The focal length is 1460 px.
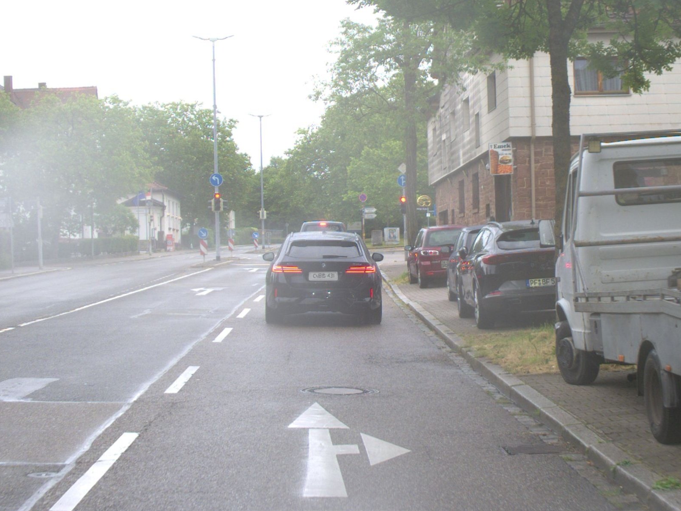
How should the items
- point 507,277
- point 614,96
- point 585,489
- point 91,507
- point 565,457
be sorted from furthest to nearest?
point 614,96
point 507,277
point 565,457
point 585,489
point 91,507

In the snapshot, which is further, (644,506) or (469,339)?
(469,339)

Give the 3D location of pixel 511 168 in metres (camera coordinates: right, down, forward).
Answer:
(4.71, -2.38, 40.40)

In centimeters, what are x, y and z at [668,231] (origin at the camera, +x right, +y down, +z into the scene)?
(276, -20, 1233)

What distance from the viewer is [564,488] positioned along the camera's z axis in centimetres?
871

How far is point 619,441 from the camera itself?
392 inches

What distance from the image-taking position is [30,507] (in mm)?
7891

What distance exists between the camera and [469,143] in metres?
52.3

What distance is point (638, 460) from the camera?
9.33 m

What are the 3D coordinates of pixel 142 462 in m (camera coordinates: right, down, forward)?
(-1.28, 1.34, 9.51)

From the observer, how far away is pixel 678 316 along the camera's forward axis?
29.8 ft

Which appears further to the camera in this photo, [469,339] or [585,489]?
[469,339]

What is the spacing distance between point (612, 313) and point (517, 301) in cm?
917

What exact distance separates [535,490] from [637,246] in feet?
13.5

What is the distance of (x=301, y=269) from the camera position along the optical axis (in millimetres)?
22885

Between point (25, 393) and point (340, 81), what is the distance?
99.6ft

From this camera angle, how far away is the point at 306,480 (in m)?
8.96

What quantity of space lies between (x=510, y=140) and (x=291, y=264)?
18.6 metres

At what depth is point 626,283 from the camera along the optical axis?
12.3 meters

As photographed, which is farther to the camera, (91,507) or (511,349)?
(511,349)

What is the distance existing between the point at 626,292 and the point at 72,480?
5.46 meters

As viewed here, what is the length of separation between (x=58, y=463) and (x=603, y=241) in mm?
5076

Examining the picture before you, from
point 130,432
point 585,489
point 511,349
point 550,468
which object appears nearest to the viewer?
point 585,489
